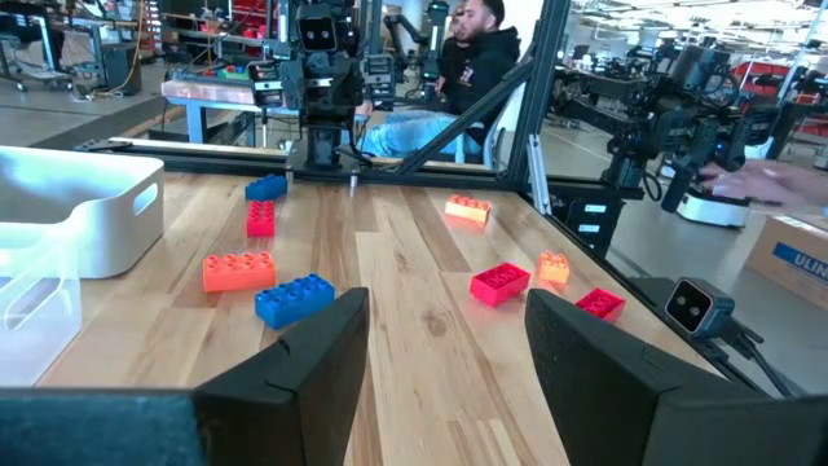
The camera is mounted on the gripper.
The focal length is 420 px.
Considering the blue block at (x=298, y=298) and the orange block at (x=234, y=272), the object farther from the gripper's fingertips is the orange block.
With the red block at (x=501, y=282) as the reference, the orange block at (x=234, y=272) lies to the left in the picture.
